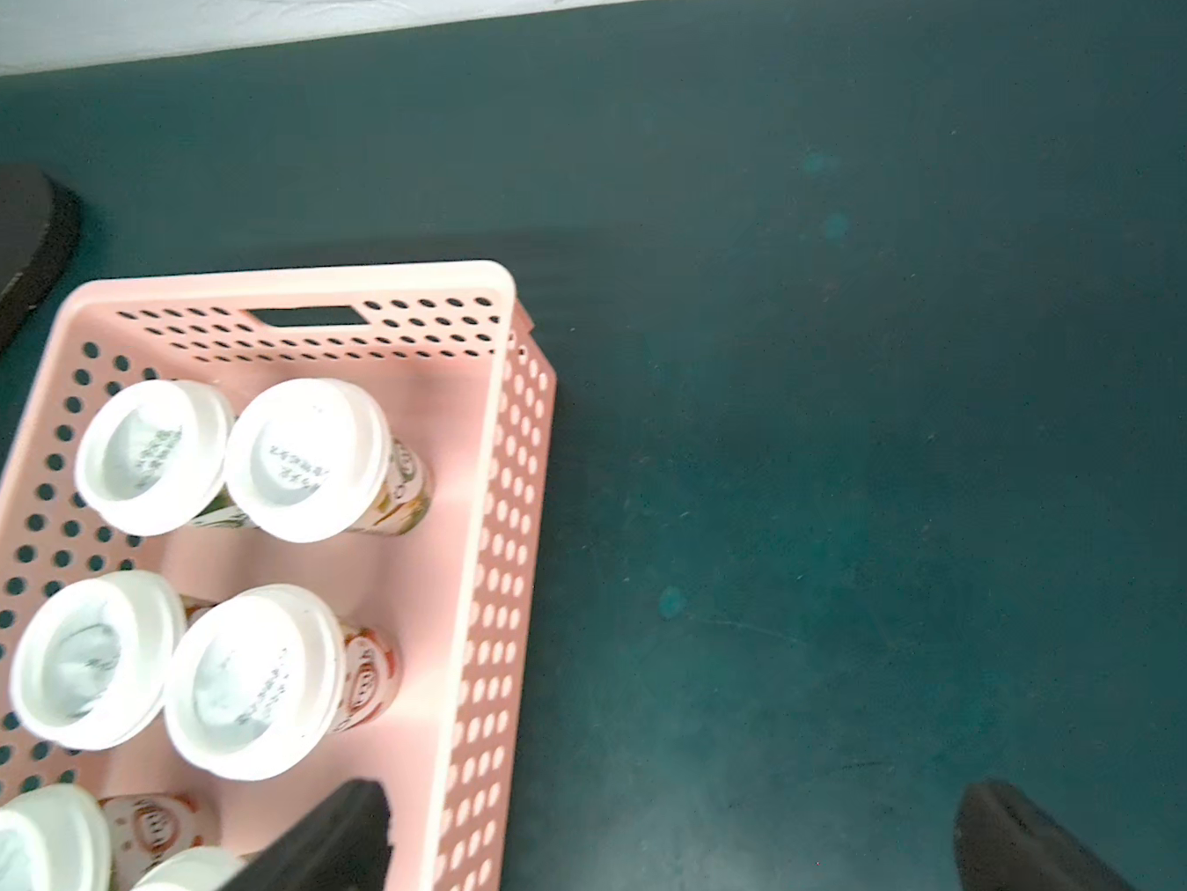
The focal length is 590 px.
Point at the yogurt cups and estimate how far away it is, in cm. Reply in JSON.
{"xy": [308, 459], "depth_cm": 27.6}
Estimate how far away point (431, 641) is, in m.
0.321
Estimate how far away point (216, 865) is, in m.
0.256
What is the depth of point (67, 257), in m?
0.443
